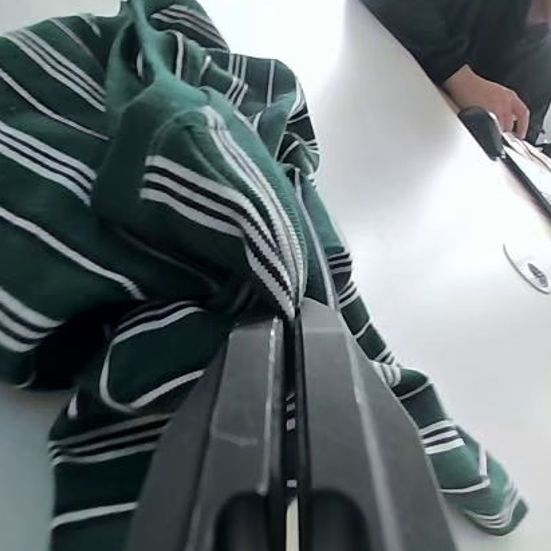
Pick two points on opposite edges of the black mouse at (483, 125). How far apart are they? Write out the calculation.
Actual size ≈ 9.8 cm
Opposite edges: (469, 107), (503, 151)
Size in pixels = √((503 - 469)² + (151 - 107)²) = 56 px
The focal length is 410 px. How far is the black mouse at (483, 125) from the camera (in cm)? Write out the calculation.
Distance from the camera = focal length × actual size / size in pixels = 410 × 9.8 / 56 = 71.8 cm
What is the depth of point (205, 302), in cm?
9.4
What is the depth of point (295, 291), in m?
0.082
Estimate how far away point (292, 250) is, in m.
0.085
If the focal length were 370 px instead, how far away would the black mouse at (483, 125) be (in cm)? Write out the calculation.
Distance from the camera = focal length × actual size / size in pixels = 370 × 9.8 / 56 = 64.8 cm
